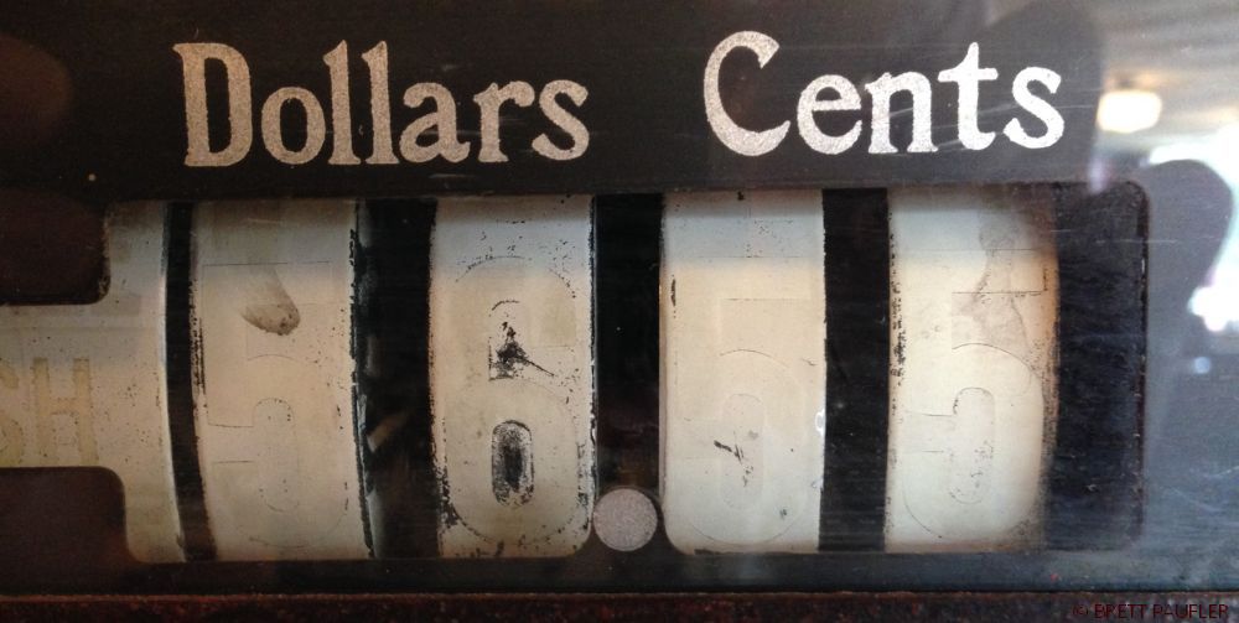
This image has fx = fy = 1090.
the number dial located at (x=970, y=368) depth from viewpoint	5 in
